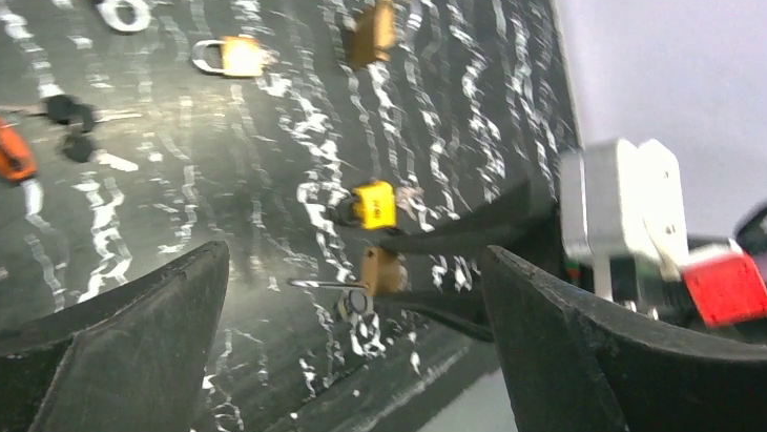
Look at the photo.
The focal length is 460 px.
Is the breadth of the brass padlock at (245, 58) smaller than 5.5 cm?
Yes

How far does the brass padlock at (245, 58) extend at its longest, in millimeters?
75 mm

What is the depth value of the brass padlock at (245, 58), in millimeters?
424 mm

